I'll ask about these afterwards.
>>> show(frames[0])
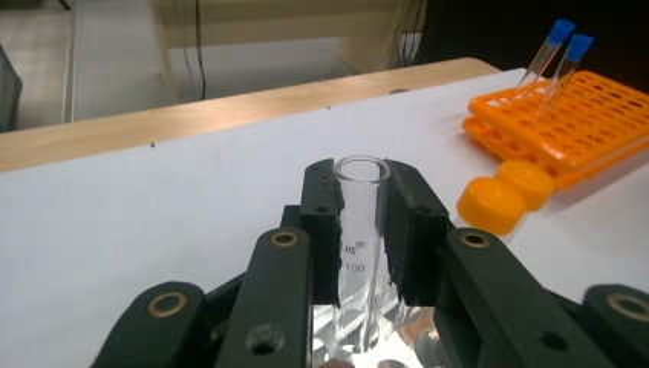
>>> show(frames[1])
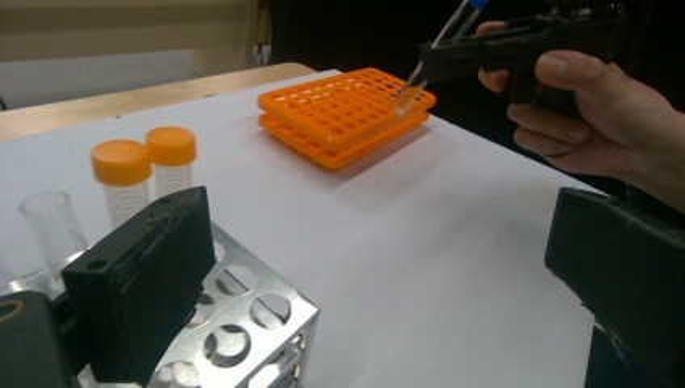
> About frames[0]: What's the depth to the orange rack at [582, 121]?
about 345 millimetres
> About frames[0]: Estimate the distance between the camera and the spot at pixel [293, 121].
about 376 millimetres
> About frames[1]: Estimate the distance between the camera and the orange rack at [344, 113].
about 412 millimetres
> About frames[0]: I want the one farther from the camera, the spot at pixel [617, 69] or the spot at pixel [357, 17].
the spot at pixel [357, 17]
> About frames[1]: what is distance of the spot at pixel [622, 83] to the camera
about 240 millimetres
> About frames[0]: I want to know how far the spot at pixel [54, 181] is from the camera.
about 271 millimetres
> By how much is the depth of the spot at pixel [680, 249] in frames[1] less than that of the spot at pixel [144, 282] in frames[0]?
151 millimetres
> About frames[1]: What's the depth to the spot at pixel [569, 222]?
about 86 millimetres
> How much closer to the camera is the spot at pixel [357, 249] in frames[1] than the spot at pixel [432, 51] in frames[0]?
1151 millimetres
